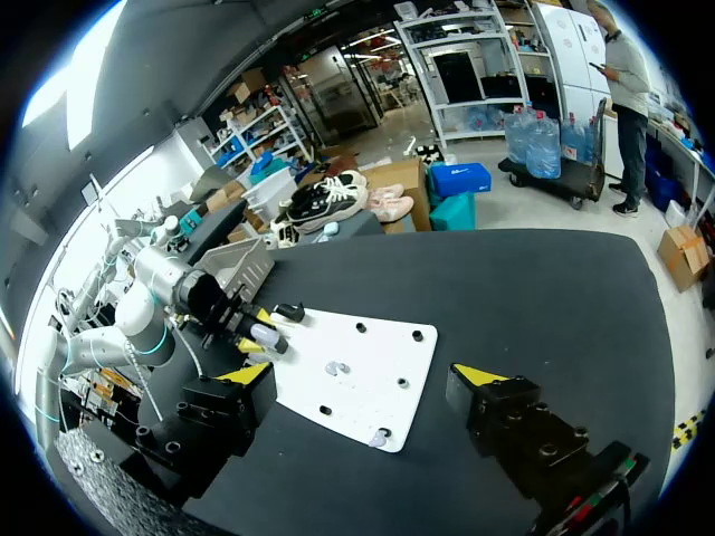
The whole board at (x=374, y=357) is how far from the camera?

Close to 0.284 m.

Could you estimate how far the point at (x=451, y=287) is from the camera?

0.315 m or so.

Nearer to camera: the point at (x=296, y=108), or the point at (x=278, y=446)?

That would be the point at (x=278, y=446).

Estimate the distance that separates the whole board at (x=374, y=357) and the point at (x=225, y=144).

Roughly 5.067 m in a straight line.

I want to know how far the point at (x=470, y=257) is from the camera.

Roughly 0.334 m from the viewpoint.

The point at (x=398, y=247) and the point at (x=518, y=123): which one is nearer to the camera?

The nearer one is the point at (x=398, y=247).

What's the range from the camera to the point at (x=225, y=144)?

Somewhere near 3.514 m.

